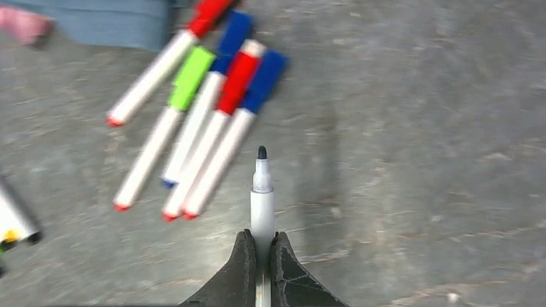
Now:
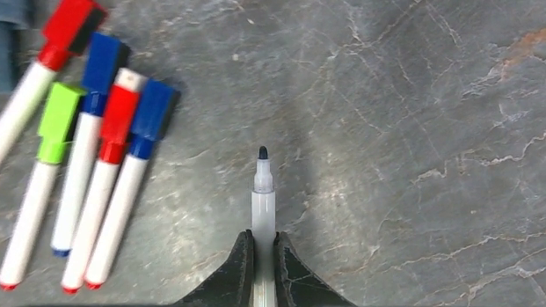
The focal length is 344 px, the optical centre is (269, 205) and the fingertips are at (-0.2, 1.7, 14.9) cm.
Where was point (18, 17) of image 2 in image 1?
out of view
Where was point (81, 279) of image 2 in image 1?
[180, 209]
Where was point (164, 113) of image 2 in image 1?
[276, 77]
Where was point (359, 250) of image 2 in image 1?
[422, 217]
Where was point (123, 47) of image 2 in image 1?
[252, 24]
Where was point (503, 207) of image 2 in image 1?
out of view
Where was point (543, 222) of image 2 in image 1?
out of view
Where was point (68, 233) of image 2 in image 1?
[177, 170]
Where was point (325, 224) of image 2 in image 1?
[395, 190]
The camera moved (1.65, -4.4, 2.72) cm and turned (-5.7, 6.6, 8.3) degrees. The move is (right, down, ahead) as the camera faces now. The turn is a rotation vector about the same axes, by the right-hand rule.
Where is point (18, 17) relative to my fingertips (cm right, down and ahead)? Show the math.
Same point in image 1: out of view, so can't triangulate
Depth by eye ≈ 13.7 cm
Right of the camera ≈ -10.1 cm
Down from the camera ≈ -7.6 cm
Offset = (right, down, depth) - fingertips = (-10.1, -7.6, 13.7) - (-0.2, 1.7, 14.9) = (-9.9, -9.3, -1.2) cm
Between the fingers? no
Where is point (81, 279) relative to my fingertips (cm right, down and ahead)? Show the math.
Same point in image 1: (180, 209)
Lens distortion: small
Without the rotation = (180, 209) rotated by (5.7, -6.6, -8.3) degrees = (135, 191)
Disparity in y = 191 - 279 = -88 px
Pixels from centre = 191 - 205 = -14 px
Depth = (focal length × move down - pixels from centre × move ahead) / disparity = (344 × (-4.4) - (-14) × 2.72) / (-88) = (-1513.6 - (-38.08)) / (-88) = -1475.52 / (-88) = 16.8 cm
Right of the camera = (x - centre x) × depth / focal length = (81 - 269) × 16.8 / 344 = -9.2 cm
Down from the camera = (y - centre y) × depth / focal length = (279 - 205) × 16.8 / 344 = 3.6 cm
Offset = (right, down, depth) - fingertips = (-9.2, 3.6, 16.8) - (-0.2, 1.7, 14.9) = (-9.0, 1.9, 1.9) cm
Between the fingers? no
